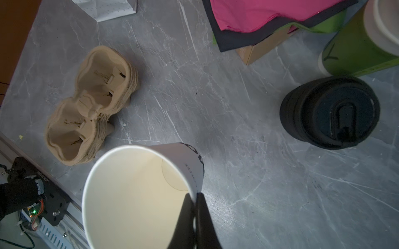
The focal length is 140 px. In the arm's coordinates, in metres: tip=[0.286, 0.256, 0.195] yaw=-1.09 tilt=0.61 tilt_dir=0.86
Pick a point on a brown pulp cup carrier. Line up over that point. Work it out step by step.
Brown pulp cup carrier: at (91, 105)
Where the gripper would land: (216, 158)
Error right in the picture: about -0.216 m
Error up in the picture: about 0.091 m
Picture right, in the arm's axes = (cos(yaw), sin(yaw)) = (cos(-1.09), sin(-1.09)) = (0.462, -0.887)
Picture up, in the arm's axes = (-sin(yaw), cos(yaw)) = (0.887, 0.462)
Move = error right * picture right + error up * picture up = -0.216 * (0.462, -0.887) + 0.091 * (0.887, 0.462) = (-0.019, 0.234) m
Target = tip + move = (0.286, 0.256) + (-0.019, 0.234) = (0.267, 0.490) m
Distance to move = sqrt((-0.019)^2 + 0.234^2) = 0.235 m
Lined up already (within 0.02 m)? 0.235 >= 0.02, so no
